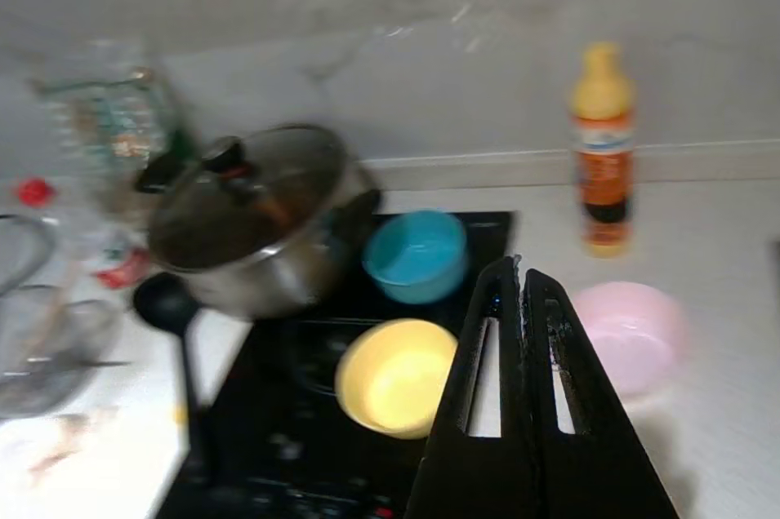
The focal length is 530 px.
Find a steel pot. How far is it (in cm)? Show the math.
Pixel: (261, 219)
Edge pixels: (194, 296), (342, 141)
Size in the image = √((342 − 194)² + (296 − 141)²) = 214 px
True size ≈ 23.9 cm
Depth = focal length × true size / size in the image = 530 × 23.9 / 214 = 59.2 cm
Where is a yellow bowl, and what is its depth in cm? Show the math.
Pixel: (392, 372)
Edge pixels: (374, 430), (408, 319)
Size in the image = √((408 − 374)² + (430 − 319)²) = 116 px
True size ≈ 11.8 cm
Depth = focal length × true size / size in the image = 530 × 11.8 / 116 = 53.9 cm
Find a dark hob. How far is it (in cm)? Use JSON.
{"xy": [309, 496], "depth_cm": 50.2}
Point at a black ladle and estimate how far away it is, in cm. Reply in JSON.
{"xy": [167, 307], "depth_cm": 66.3}
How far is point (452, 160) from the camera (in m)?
0.745
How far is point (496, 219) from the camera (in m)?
0.702
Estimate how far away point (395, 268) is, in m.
0.656
